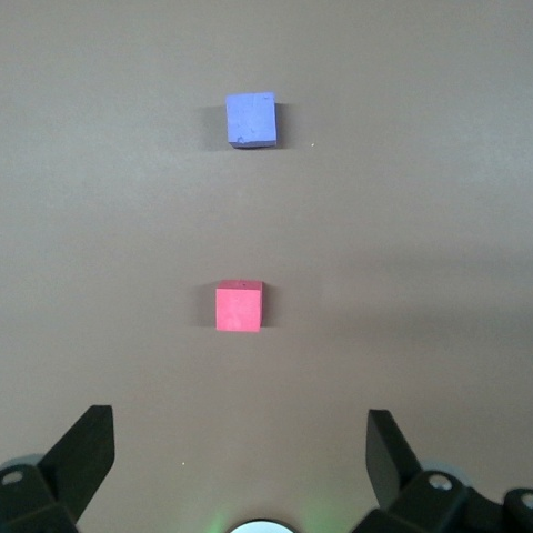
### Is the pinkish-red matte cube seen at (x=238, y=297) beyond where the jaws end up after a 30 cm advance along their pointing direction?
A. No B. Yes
B

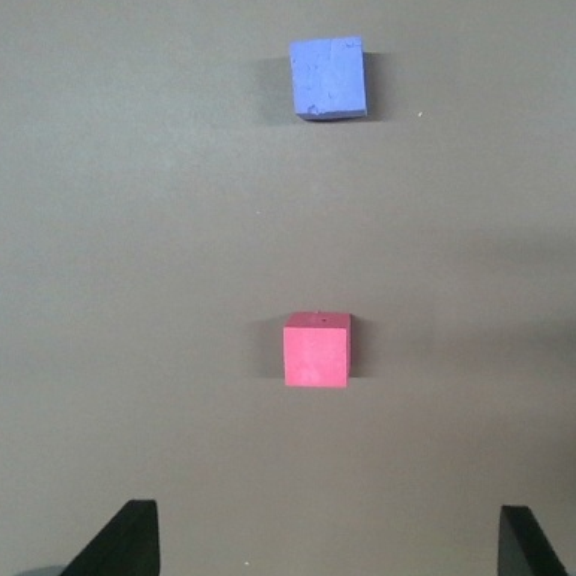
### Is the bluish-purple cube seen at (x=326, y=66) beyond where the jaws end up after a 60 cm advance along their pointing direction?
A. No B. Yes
A

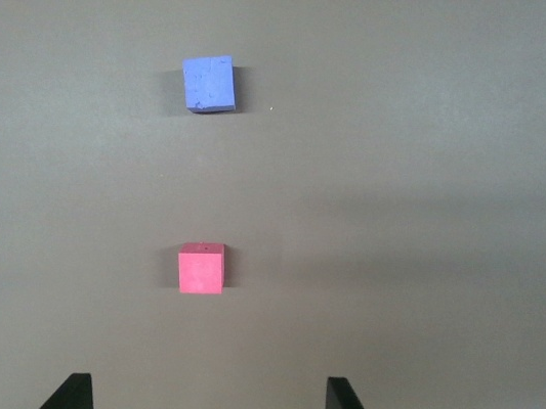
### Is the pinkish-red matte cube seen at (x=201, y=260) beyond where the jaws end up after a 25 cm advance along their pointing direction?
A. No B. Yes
B

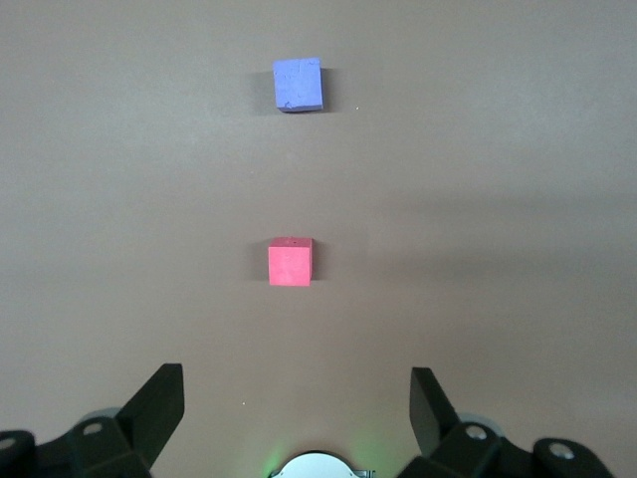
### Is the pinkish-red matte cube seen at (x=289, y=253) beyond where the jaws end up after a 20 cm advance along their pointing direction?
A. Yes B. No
A

